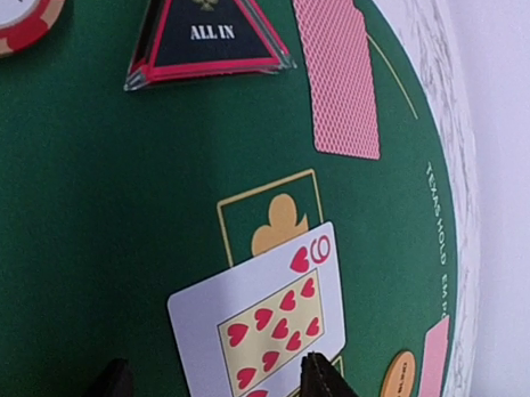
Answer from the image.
To extend this photo's scene beyond the orange disc, continuing away from the gripper, should I add canvas on the left or right edge? Answer: Right.
Panning which way, right or left, would carry the orange disc out of view before it ever reaches the centre? Answer: Left.
